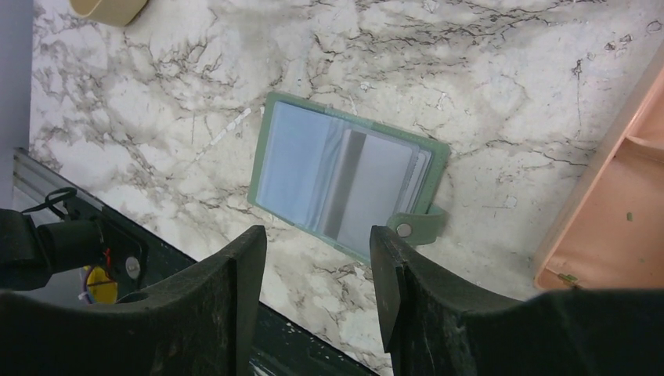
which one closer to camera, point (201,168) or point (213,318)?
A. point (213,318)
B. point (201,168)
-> A
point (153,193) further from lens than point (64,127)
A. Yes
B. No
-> B
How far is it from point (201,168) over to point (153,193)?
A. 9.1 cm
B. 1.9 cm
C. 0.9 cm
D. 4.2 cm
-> A
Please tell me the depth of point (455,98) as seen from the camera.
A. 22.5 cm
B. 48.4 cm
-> A
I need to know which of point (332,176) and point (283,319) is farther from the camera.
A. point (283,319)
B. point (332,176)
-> A
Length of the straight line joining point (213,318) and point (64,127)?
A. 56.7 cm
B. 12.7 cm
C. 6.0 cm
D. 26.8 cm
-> A
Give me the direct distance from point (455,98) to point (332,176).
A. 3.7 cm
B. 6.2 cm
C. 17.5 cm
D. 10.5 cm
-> D
